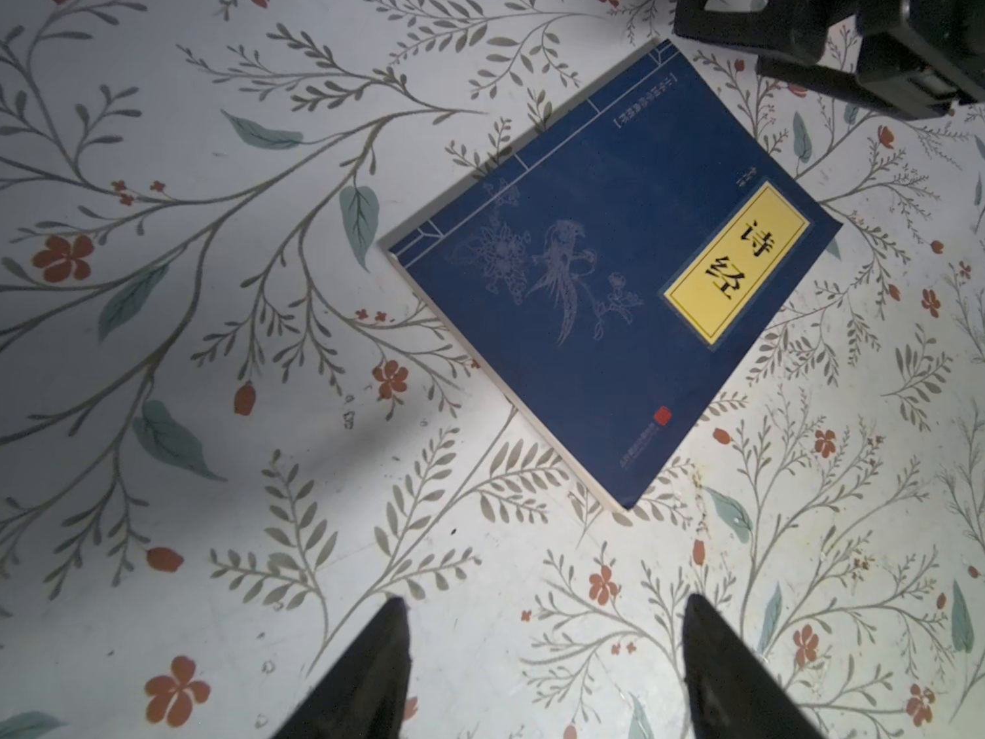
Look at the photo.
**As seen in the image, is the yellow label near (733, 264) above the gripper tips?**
yes

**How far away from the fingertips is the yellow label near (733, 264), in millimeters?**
176

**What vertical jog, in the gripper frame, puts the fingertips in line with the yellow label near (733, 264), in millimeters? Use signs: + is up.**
34

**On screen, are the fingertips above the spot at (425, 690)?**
yes

